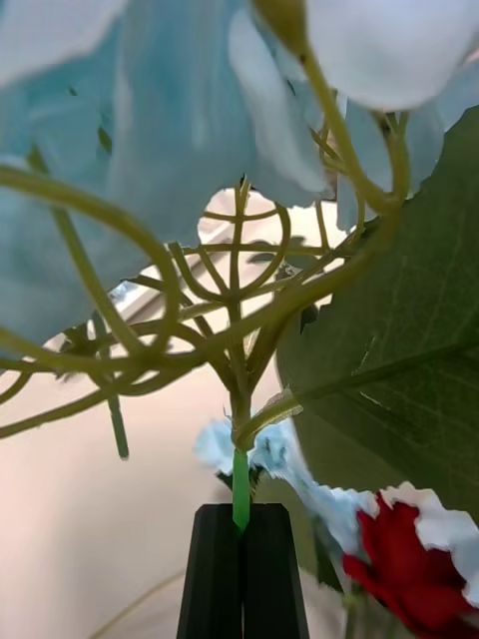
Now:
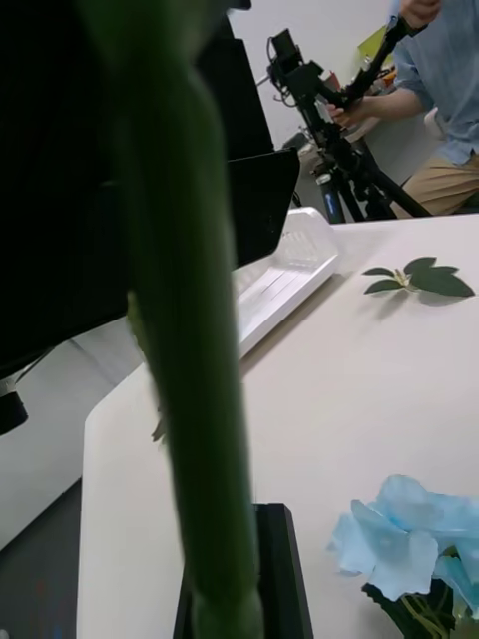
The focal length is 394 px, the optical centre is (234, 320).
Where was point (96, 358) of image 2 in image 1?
out of view
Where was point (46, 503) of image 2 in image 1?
out of view
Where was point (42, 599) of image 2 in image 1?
out of view
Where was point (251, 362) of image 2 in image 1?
[149, 313]
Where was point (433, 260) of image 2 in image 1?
[303, 240]
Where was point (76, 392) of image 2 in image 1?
out of view
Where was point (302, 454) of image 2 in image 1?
[186, 390]
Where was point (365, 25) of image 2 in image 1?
out of view
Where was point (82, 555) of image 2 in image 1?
out of view
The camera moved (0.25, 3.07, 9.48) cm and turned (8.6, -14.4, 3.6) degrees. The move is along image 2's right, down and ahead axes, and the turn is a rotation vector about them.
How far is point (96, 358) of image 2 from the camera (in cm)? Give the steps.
In image 1: out of view, so can't triangulate
Estimated depth ≈ 220.6 cm
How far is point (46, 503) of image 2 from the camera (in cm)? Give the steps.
In image 1: out of view, so can't triangulate
Estimated depth ≈ 237.6 cm
